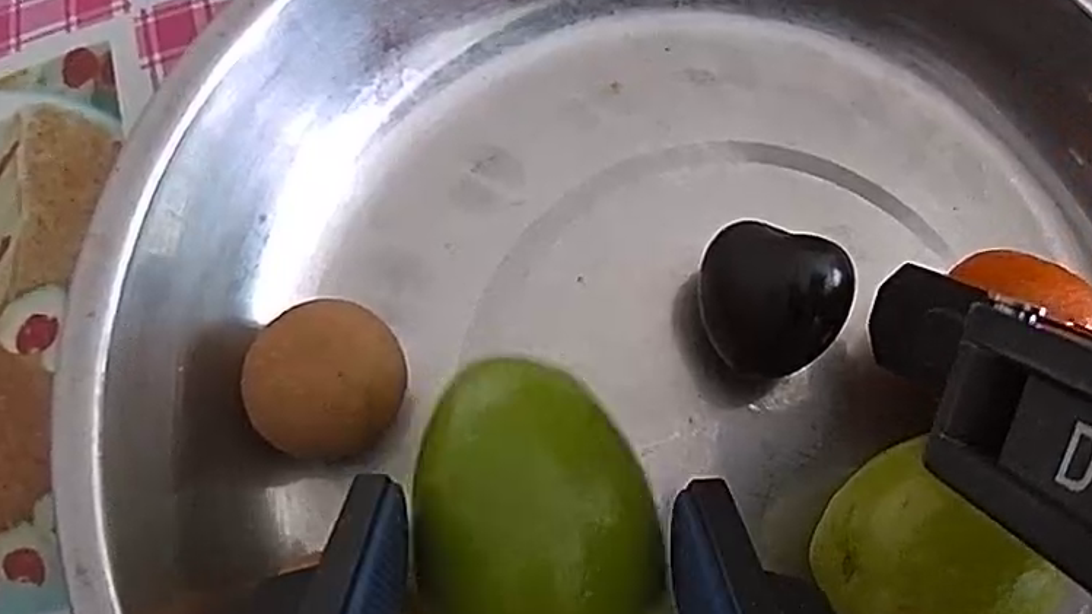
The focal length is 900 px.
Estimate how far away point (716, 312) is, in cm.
15.2
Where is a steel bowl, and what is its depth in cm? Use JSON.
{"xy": [493, 110], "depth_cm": 17.6}
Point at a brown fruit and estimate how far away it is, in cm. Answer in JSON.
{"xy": [322, 379], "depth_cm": 13.4}
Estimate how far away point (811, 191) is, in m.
0.177
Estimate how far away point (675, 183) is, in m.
0.175
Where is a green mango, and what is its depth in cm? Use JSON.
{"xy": [541, 563], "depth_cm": 11.2}
